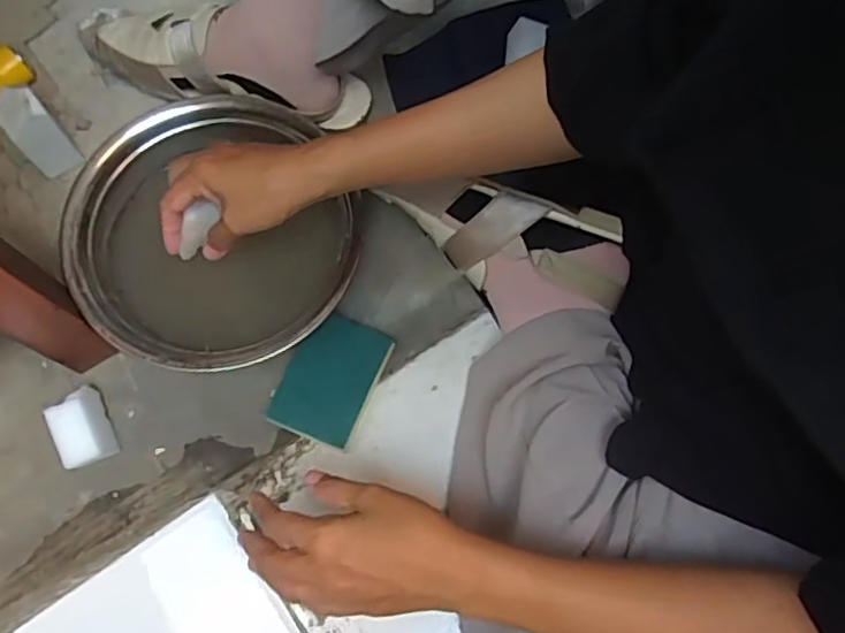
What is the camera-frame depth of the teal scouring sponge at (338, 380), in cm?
55.5
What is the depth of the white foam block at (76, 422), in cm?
53.2
